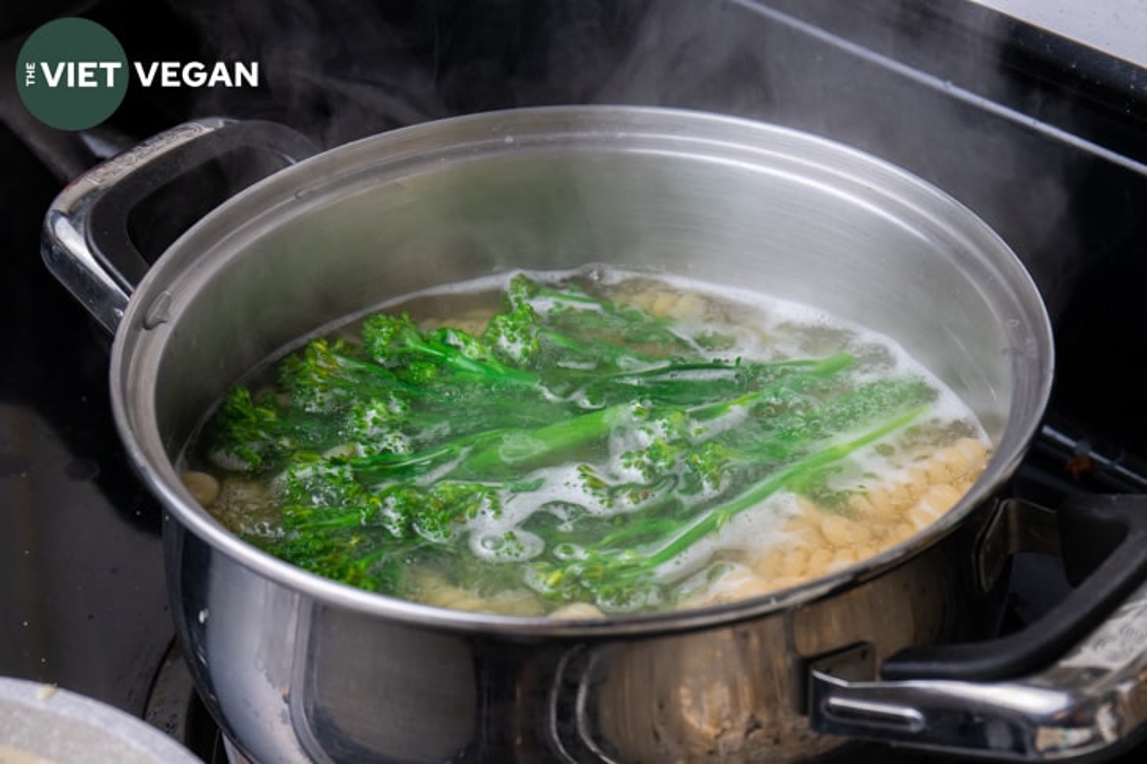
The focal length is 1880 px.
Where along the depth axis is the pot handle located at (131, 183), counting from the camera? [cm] 55.8 centimetres.
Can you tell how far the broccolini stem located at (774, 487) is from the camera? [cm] 53.3 centimetres.
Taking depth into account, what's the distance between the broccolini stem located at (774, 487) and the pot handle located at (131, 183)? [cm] 20.9 centimetres.
